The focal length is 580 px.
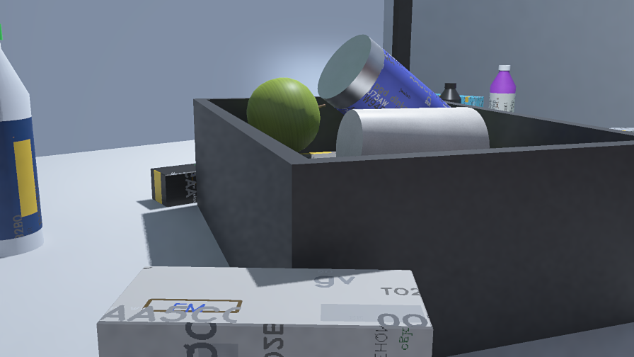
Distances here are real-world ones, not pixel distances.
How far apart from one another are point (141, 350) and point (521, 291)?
0.742 ft

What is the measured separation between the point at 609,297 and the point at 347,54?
0.834ft

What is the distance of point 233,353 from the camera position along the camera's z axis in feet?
0.741

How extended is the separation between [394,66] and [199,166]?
260mm

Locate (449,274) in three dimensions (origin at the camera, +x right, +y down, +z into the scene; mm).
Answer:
(75, 54, 327)

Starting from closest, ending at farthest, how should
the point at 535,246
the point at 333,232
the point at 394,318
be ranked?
1. the point at 394,318
2. the point at 333,232
3. the point at 535,246

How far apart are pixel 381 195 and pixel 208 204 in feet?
0.997

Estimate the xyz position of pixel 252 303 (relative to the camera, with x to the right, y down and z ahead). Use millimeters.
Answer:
(-27, 52, 241)

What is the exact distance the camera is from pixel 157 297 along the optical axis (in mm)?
246

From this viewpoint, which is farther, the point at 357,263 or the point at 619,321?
the point at 619,321

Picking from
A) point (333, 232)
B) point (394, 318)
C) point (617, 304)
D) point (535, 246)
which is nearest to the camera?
point (394, 318)

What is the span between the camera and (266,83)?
0.571m

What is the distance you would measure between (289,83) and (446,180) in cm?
28.5

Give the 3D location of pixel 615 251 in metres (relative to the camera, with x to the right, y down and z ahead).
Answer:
(0.189, 0.046, 0.365)

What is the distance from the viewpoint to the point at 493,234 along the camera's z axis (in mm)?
331

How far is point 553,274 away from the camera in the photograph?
35.2 cm

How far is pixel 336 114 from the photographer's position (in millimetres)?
678

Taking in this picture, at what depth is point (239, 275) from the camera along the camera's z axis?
0.889 ft

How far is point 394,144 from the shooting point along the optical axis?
37.2cm

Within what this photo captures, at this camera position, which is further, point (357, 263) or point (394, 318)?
point (357, 263)

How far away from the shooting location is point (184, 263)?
0.481m

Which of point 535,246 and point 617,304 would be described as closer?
point 535,246

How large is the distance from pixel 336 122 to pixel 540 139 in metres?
0.262
